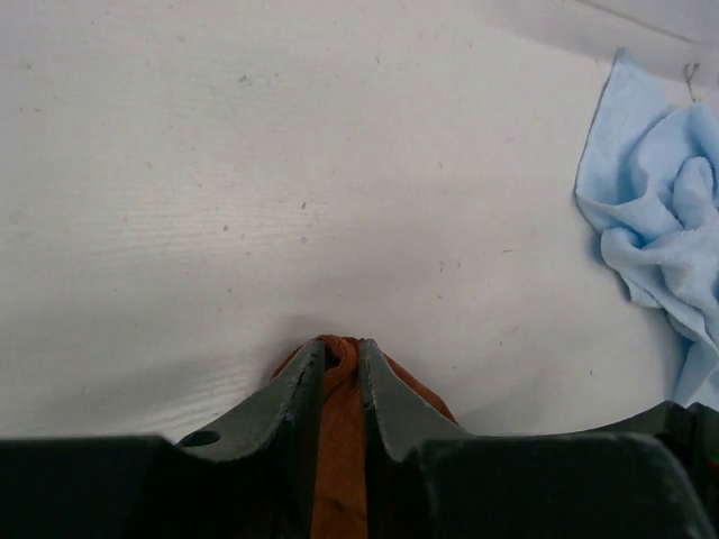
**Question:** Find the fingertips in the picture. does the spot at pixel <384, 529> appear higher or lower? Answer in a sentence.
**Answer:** The spot at pixel <384, 529> is lower in the picture.

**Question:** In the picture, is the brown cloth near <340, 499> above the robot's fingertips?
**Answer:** No.

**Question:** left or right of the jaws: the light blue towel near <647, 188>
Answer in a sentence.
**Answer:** In this image, the light blue towel near <647, 188> sits on the gripper's right.

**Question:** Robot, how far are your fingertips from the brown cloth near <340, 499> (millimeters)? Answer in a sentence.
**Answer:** From the fingertips, the distance to the brown cloth near <340, 499> comes to 106 mm.

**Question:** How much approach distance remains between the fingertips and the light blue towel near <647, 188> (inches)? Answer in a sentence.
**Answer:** Ignoring sideways offset, the light blue towel near <647, 188> is ahead of the fingertips along the tool axis by 7.6 in.

